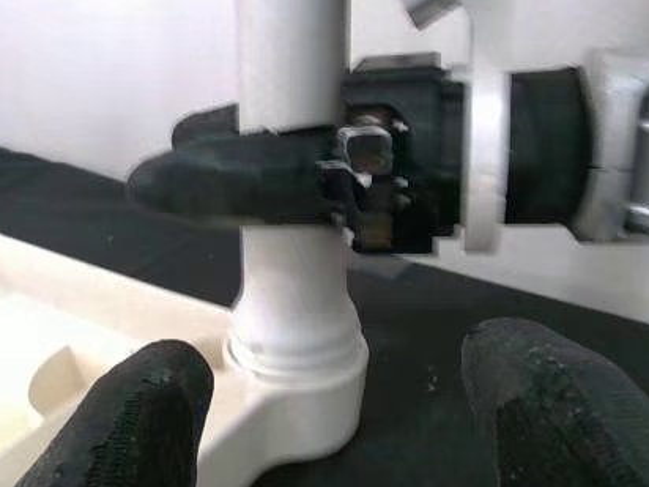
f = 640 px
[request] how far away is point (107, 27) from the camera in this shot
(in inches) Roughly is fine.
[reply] Roughly 20 in
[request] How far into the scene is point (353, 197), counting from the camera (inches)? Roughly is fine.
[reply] Roughly 8 in
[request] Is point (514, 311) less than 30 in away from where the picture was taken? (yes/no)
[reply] Yes
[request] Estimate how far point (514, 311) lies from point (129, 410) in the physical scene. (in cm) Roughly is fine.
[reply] Roughly 34 cm
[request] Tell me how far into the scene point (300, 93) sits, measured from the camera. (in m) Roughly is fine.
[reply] Roughly 0.21 m
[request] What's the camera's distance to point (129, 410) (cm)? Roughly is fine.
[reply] Roughly 7 cm
